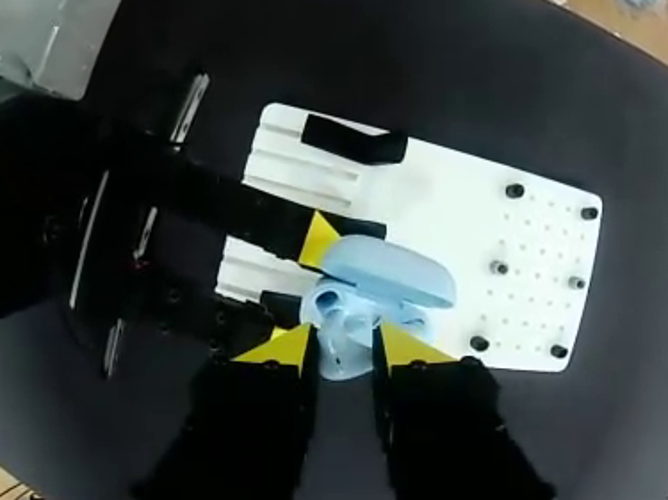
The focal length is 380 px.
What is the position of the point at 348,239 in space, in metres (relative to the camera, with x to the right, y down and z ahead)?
(0.005, -0.003, 0.123)

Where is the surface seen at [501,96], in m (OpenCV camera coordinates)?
(0.138, -0.123, 0.270)

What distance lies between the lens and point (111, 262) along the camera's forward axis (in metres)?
0.125

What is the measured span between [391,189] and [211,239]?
0.443 ft

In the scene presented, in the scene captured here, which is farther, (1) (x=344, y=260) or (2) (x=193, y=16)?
(2) (x=193, y=16)

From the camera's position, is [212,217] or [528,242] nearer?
[212,217]

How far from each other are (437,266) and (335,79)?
0.198m

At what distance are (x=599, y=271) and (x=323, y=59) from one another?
11.92 inches

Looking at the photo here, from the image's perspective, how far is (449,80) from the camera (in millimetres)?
268

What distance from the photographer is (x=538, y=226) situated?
271mm

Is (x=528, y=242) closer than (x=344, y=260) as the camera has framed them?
No

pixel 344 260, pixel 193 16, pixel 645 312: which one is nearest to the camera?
pixel 344 260

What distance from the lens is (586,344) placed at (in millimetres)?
283

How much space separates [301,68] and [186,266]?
0.173 m

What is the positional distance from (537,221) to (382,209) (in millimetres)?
128

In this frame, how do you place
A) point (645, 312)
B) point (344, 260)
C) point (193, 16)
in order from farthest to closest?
1. point (645, 312)
2. point (193, 16)
3. point (344, 260)

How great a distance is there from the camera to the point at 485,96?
0.270 meters

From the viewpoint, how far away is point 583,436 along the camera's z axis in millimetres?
288

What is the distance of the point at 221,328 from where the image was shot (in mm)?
135

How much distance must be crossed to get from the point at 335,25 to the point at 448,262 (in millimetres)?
206

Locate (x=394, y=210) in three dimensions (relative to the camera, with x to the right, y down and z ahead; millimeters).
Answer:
(43, -28, 266)

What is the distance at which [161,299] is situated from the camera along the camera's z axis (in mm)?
132

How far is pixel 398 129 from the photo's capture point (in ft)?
0.879
